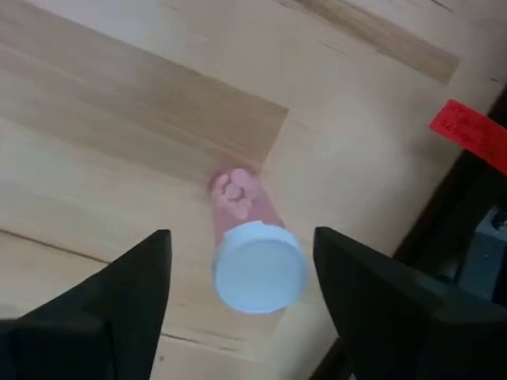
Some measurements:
<question>How far are the pincers' tips from the white cap at (249, 253)? (in centimetres) Tell me briefly.</question>
<answer>Close to 1.8 centimeters.</answer>
